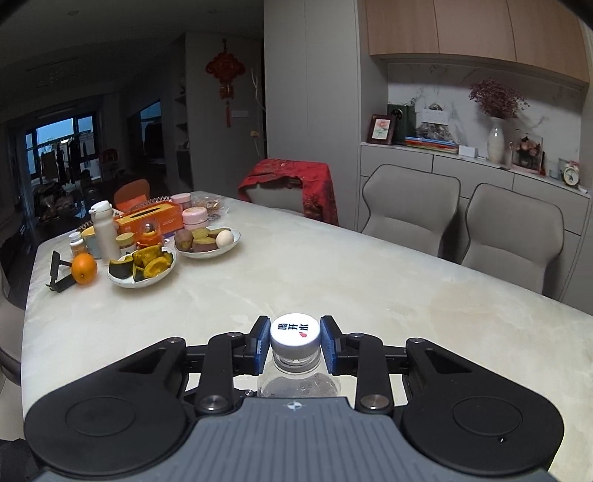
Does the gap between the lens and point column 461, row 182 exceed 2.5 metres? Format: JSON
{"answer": false}
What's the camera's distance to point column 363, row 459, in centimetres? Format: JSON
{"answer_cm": 4.1}
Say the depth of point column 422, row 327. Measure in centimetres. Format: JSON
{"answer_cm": 42.0}
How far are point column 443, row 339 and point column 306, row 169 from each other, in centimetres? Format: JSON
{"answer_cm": 105.7}
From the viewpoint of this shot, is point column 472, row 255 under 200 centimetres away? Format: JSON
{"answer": true}
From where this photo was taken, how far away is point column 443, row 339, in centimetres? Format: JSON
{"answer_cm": 38.8}
